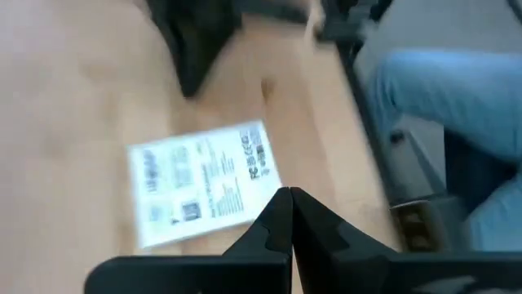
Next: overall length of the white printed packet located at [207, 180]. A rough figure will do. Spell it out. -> Twelve centimetres
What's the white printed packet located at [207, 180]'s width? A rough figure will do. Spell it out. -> Eight centimetres
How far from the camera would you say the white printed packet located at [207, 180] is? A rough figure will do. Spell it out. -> Twenty-two centimetres
